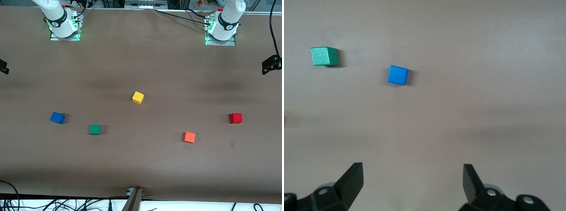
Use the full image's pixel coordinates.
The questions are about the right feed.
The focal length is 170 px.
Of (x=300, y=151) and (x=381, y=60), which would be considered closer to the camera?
(x=381, y=60)

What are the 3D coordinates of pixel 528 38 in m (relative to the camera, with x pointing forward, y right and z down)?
(0.512, 0.311, -0.206)

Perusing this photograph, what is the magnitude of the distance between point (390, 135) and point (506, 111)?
1.286 ft

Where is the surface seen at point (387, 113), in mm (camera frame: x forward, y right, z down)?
(562, -128, 23)

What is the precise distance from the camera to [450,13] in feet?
1.646

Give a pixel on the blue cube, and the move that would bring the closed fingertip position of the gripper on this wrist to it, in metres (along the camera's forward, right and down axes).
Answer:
[398,75], offset (0.329, -0.069, -0.148)

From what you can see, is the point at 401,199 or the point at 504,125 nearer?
the point at 504,125

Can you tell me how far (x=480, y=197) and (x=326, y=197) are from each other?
93 mm

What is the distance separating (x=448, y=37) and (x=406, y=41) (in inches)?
5.02

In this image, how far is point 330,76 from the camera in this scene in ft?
1.775

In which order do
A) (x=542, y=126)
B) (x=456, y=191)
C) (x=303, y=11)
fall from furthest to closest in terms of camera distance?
(x=456, y=191), (x=542, y=126), (x=303, y=11)

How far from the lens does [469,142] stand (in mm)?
578

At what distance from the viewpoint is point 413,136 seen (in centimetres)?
57.6

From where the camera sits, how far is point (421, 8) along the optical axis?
0.500m

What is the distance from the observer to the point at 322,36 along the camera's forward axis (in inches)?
20.38

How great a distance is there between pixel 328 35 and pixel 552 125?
0.776m

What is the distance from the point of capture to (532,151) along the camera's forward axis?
58.1 centimetres

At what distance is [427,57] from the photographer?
1.728 ft
